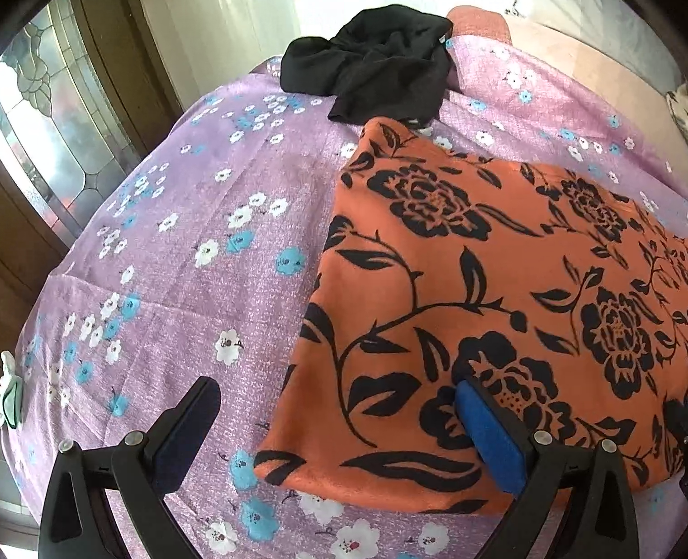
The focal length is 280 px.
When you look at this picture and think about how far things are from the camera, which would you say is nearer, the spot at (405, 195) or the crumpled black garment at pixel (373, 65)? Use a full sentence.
The nearer to the camera, of the spot at (405, 195) and the crumpled black garment at pixel (373, 65), is the spot at (405, 195).
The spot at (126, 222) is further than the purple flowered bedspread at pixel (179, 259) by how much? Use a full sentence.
The spot at (126, 222) is farther from the camera than the purple flowered bedspread at pixel (179, 259) by 5.3 centimeters.
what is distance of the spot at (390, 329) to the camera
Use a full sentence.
The spot at (390, 329) lies at roughly 11.0 centimeters from the camera.
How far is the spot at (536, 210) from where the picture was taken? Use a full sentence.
The range from the camera to the spot at (536, 210) is 16.5 centimeters.
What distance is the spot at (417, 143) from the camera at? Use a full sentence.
The spot at (417, 143) appears at a camera distance of 20.4 centimeters.
